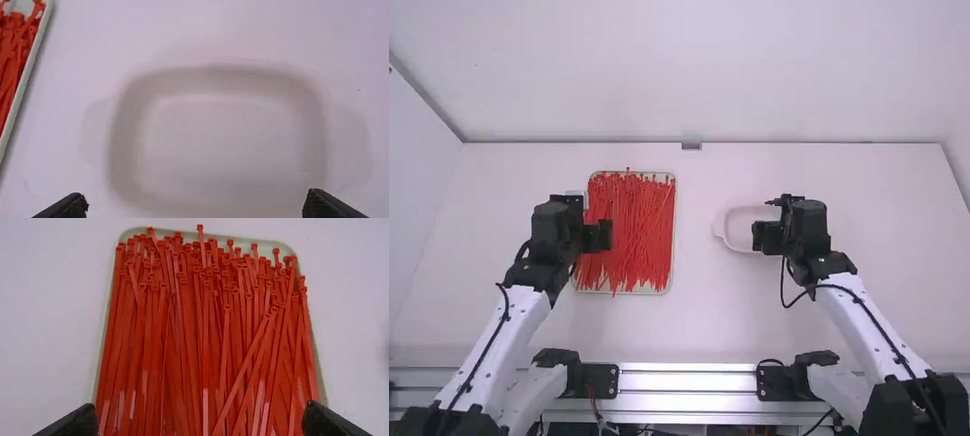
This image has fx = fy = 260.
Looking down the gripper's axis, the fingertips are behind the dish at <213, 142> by 14 cm.
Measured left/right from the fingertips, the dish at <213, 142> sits 2 cm to the right.
